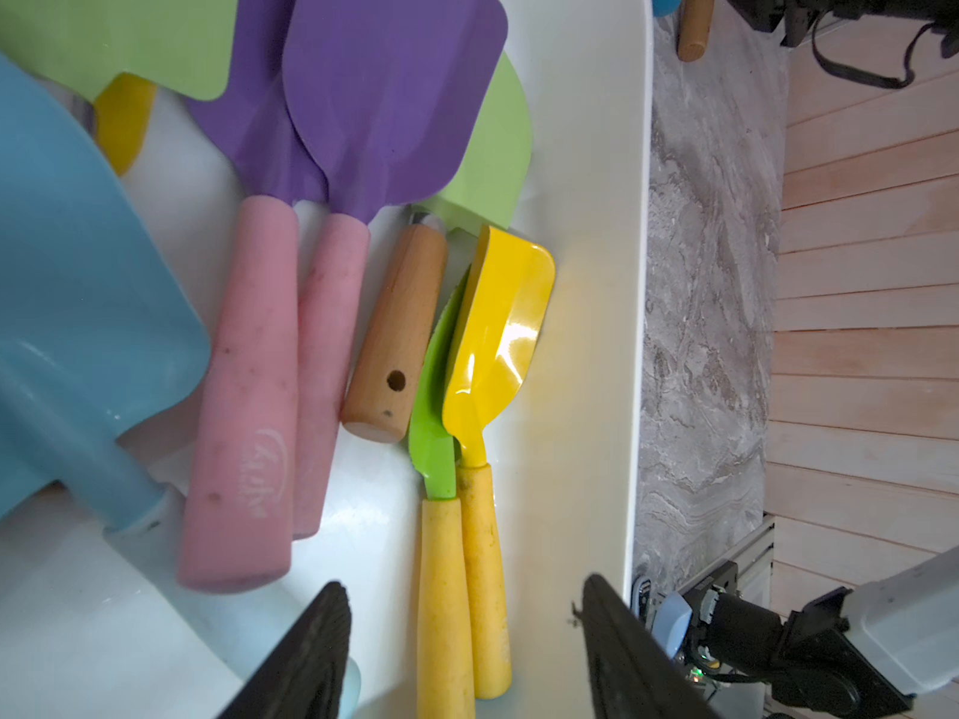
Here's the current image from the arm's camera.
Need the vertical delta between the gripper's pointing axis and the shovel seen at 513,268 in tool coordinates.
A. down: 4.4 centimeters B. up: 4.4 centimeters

B

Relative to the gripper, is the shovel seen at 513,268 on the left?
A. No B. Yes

A

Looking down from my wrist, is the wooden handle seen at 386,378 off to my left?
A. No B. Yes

B

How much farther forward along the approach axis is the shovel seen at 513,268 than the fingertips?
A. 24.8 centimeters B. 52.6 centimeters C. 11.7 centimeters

C

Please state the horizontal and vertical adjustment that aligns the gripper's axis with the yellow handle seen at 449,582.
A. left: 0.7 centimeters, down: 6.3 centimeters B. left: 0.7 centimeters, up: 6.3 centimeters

A

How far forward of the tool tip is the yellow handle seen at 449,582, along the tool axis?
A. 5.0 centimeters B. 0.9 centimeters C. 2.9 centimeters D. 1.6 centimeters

A

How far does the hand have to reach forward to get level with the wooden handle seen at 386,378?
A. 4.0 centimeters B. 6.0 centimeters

B

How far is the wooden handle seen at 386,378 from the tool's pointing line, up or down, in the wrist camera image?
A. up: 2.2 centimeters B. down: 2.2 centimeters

A

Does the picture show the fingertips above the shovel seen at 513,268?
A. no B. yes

A

